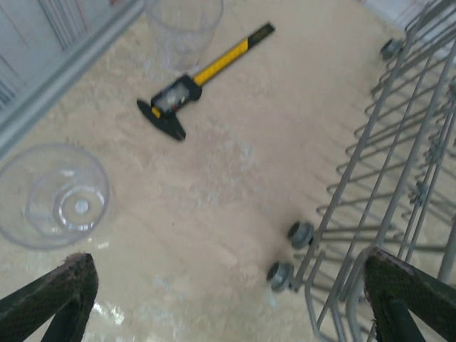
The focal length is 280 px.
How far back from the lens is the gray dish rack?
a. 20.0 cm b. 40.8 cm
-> a. 20.0 cm
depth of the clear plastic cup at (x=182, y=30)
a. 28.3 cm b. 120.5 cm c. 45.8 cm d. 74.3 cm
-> a. 28.3 cm
